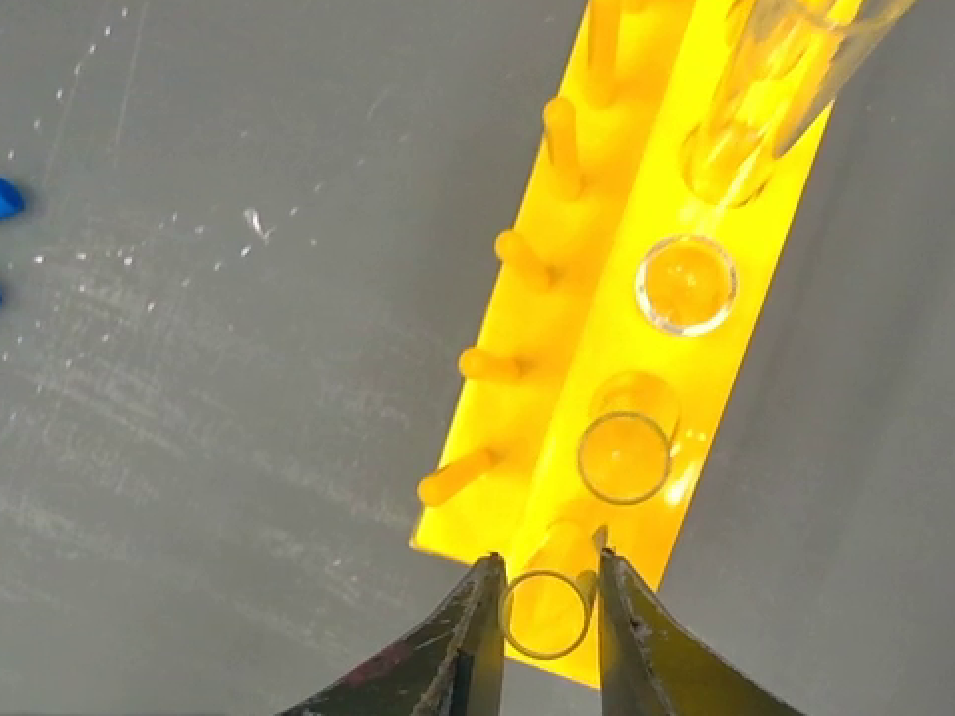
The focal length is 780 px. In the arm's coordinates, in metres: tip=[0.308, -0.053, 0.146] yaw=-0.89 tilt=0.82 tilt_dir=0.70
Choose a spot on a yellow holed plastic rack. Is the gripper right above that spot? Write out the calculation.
Yellow holed plastic rack: at (535, 286)
Where the gripper would land: (559, 536)
Gap right in the image: about -0.010 m
Gap up in the image: about 0.075 m
Image right, in the arm's axes = (cos(yaw), sin(yaw)) = (cos(-0.89), sin(-0.89)) = (0.629, -0.777)
Image up, in the arm's axes = (-sin(yaw), cos(yaw)) = (0.777, 0.629)
Move = gap right * image right + gap up * image up = -0.010 * (0.629, -0.777) + 0.075 * (0.777, 0.629) = (0.052, 0.055) m
Target = tip + move = (0.308, -0.053) + (0.052, 0.055) = (0.360, 0.002) m
Distance to move = sqrt(0.052^2 + 0.055^2) = 0.076 m
Lined up (within 0.02 m)? 0.076 >= 0.02, so no
